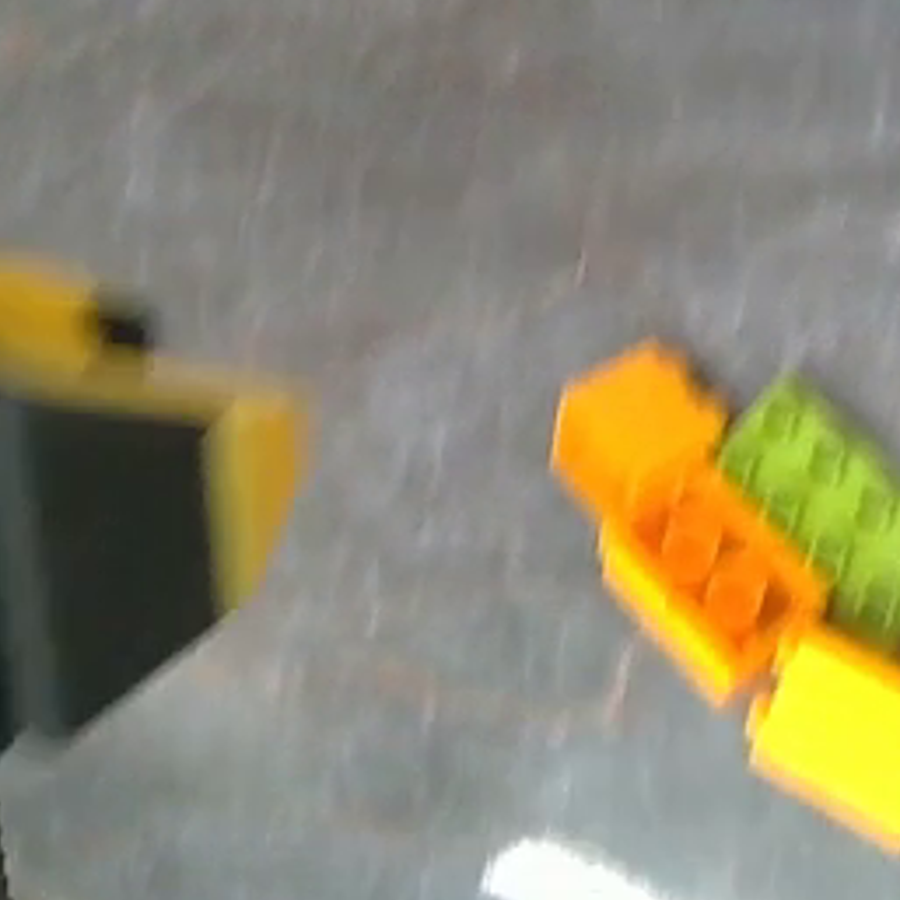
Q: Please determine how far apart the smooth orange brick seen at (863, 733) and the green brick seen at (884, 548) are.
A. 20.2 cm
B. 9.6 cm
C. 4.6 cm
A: C
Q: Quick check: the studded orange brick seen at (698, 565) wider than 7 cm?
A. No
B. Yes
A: A
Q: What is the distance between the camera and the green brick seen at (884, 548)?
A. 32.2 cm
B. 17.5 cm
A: A
